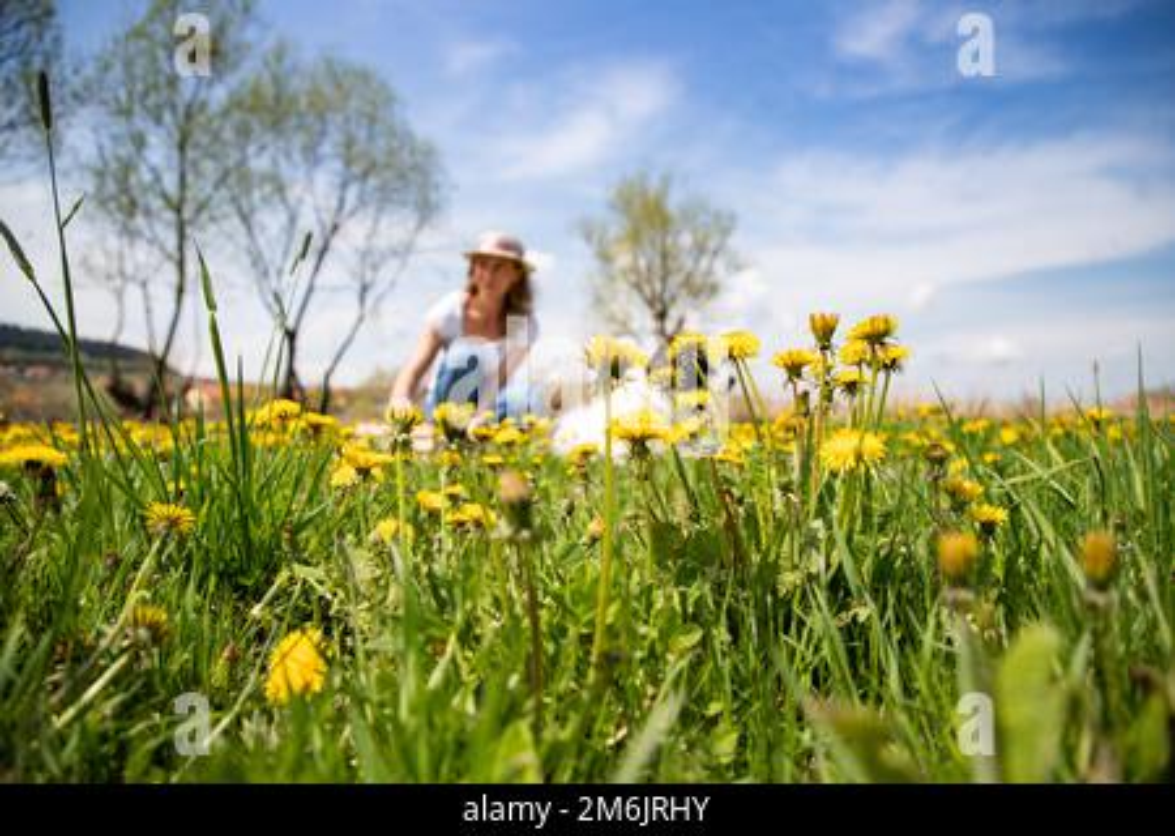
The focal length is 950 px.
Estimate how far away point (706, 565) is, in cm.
178.1
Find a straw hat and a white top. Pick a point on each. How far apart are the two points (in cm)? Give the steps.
Straw hat: at (502, 249), depth ≈ 487.8 cm
White top: at (460, 340), depth ≈ 476.4 cm
Difference across the image ≈ 52.0 cm
Depth difference = 487.8 - 476.4 = 11.4 cm
Straight-line distance = √(difference across the image² + depth difference²) = √(52.0² + 11.4²) = 53.2 cm
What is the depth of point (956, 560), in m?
1.48
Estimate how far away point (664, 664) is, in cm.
167.8
